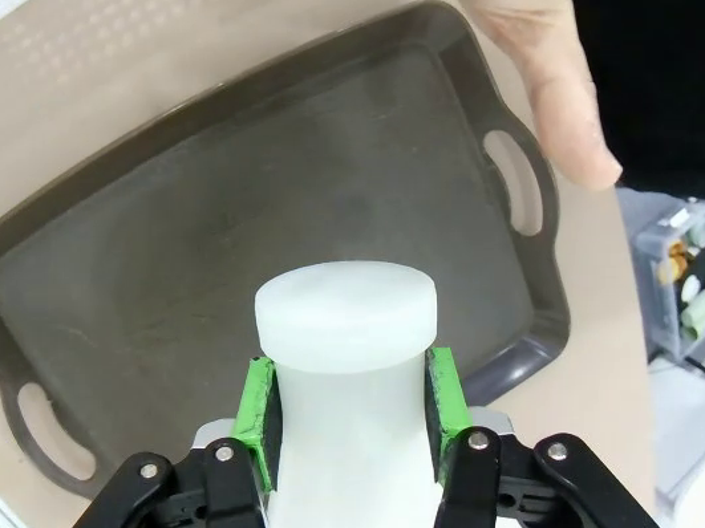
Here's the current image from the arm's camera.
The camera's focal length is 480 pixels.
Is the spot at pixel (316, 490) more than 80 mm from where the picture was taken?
yes

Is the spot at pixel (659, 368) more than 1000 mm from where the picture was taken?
yes

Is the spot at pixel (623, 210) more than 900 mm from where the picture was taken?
yes

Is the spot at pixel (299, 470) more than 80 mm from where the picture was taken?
yes

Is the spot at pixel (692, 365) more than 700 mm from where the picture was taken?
yes

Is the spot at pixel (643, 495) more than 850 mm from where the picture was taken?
no

